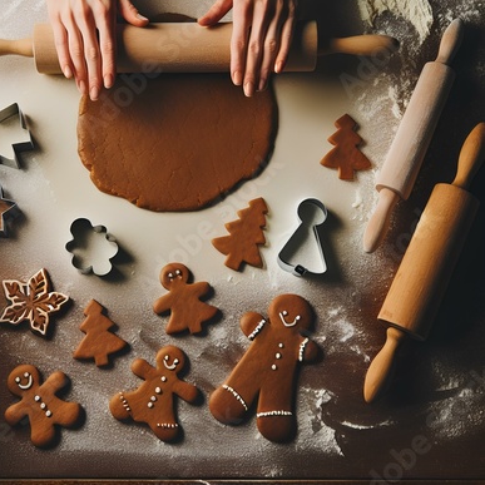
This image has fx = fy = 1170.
Please estimate the real-world length of the rolled gingerbread dough, taking its longest visible dimension. I need it in cm. No need to be exact. 19
Work out how far the tapered rolling pin at (169, 48) is from the camera's viewpoint. I need it in cm. No need to be exact. 111
